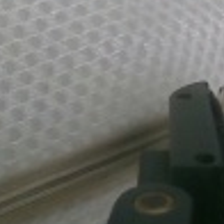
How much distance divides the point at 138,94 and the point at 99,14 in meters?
0.024

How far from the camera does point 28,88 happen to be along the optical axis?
0.399ft

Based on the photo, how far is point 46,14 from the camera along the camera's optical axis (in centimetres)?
12.6

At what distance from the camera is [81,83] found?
0.421 ft

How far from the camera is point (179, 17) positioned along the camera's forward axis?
14.6 cm

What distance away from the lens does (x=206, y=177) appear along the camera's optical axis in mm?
77

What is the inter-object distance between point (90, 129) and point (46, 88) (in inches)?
0.62

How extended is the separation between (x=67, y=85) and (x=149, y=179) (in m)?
0.049

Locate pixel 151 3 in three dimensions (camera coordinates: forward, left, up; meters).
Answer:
(0.142, -0.012, 0.031)

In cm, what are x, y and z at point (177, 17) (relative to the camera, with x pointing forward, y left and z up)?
(14.5, -2.0, 2.8)

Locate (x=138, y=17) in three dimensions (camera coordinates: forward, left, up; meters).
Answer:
(0.139, -0.008, 0.027)

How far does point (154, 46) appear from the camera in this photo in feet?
0.461

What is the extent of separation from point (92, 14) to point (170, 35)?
0.025m

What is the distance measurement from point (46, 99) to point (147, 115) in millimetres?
28

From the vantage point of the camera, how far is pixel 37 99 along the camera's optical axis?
122 mm

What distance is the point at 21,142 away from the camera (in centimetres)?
12.0

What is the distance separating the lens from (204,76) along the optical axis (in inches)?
5.91
